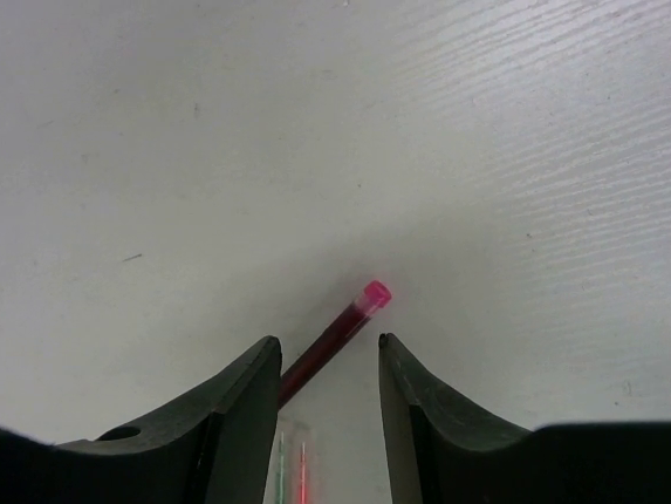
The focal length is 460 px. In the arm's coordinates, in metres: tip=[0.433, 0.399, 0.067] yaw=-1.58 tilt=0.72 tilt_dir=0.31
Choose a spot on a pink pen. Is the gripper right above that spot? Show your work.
Pink pen: at (375, 295)
Spot straight below the gripper: (348, 324)
Error right in the picture ≈ 0.010 m
Error up in the picture ≈ 0.011 m
Picture right, in the arm's axes = (cos(yaw), sin(yaw)) = (cos(-1.58), sin(-1.58)) = (-0.009, -1.000)
Picture up, in the arm's axes = (-sin(yaw), cos(yaw)) = (1.000, -0.009)
Move = error right × picture right + error up × picture up = 0.010 × (-0.009, -1.000) + 0.011 × (1.000, -0.009) = (0.011, -0.010) m
Target = tip + move = (0.433, 0.399) + (0.011, -0.010) = (0.444, 0.389) m
Length of the move = √(0.011² + (-0.010)²) = 0.015 m
Lined up (within 0.02 m)? 0.015 < 0.02, so yes
